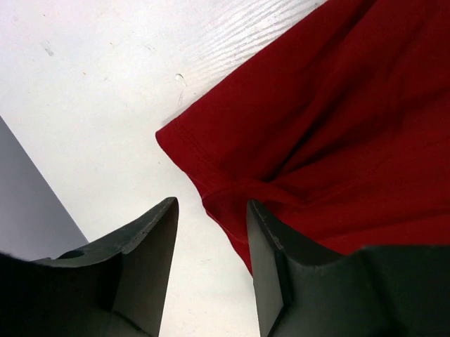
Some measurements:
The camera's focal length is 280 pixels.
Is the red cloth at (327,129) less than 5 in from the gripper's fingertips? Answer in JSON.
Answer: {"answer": true}
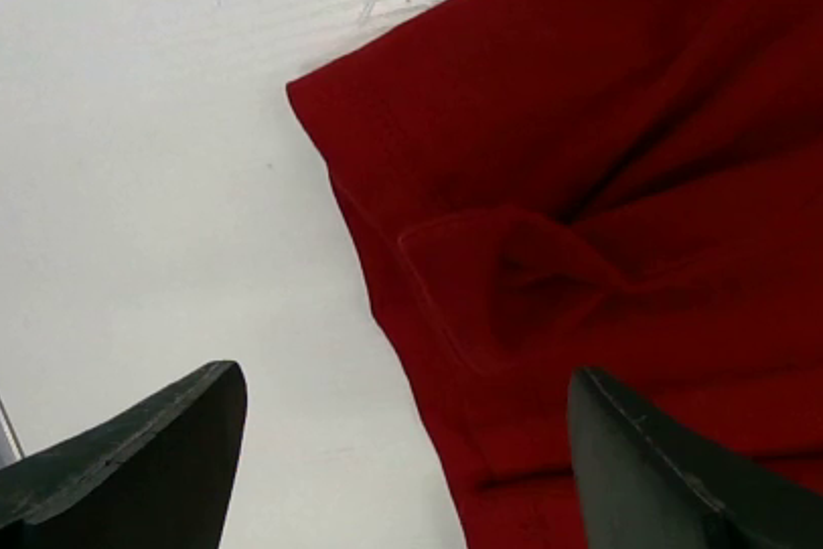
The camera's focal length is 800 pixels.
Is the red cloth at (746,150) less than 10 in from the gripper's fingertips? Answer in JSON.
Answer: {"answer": true}
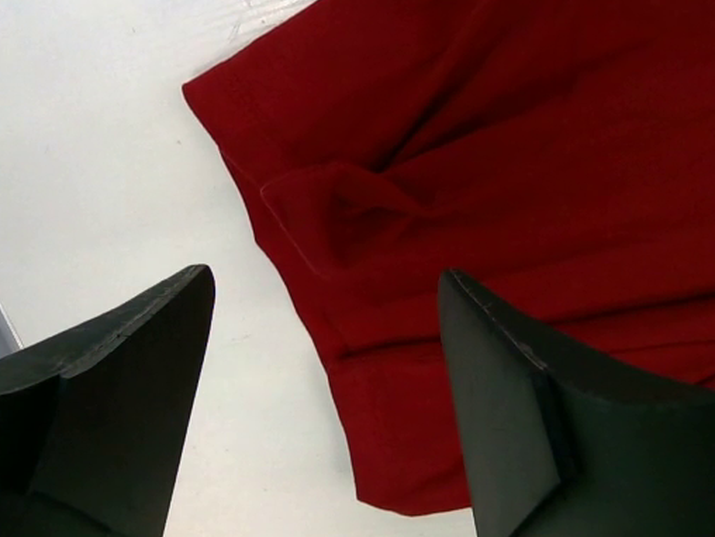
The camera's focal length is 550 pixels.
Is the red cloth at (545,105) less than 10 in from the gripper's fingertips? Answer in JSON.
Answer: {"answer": true}
